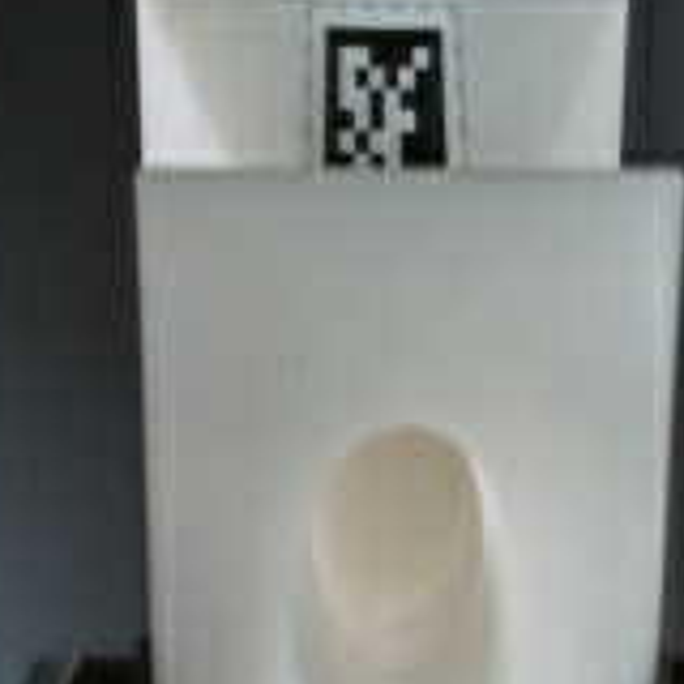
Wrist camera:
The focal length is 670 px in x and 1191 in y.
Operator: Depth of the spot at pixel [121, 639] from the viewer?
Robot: 14 centimeters
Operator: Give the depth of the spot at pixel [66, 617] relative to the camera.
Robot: 14 centimeters
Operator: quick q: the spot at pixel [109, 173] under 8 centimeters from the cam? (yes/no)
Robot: no
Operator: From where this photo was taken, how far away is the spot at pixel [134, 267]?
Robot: 14 centimeters
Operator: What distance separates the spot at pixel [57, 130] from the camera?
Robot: 13 centimeters
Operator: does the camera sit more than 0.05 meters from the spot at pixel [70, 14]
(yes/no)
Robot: yes
